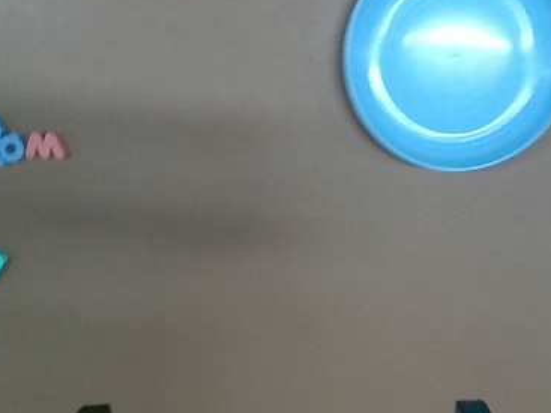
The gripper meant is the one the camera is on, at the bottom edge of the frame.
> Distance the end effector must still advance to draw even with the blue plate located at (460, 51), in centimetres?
About 36.5 centimetres
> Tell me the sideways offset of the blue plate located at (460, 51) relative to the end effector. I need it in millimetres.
134 millimetres to the right
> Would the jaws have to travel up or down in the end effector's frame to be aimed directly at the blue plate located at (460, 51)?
Up
